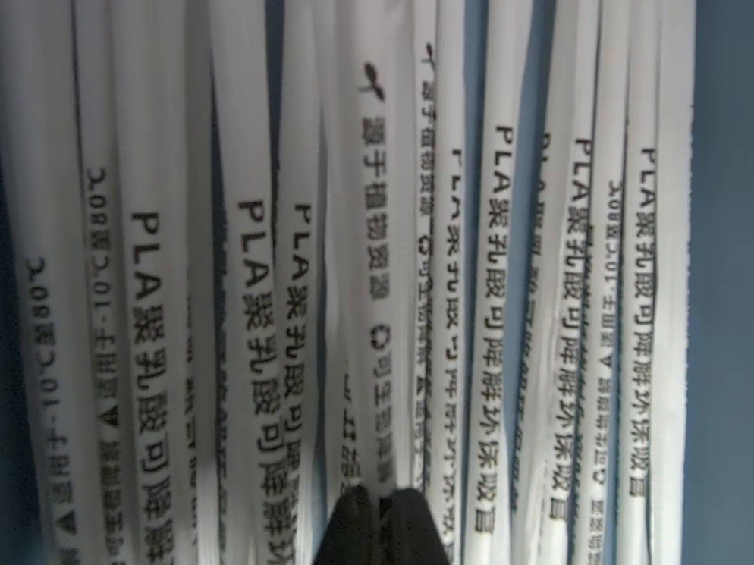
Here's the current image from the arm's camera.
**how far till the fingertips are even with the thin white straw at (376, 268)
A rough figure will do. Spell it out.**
one inch

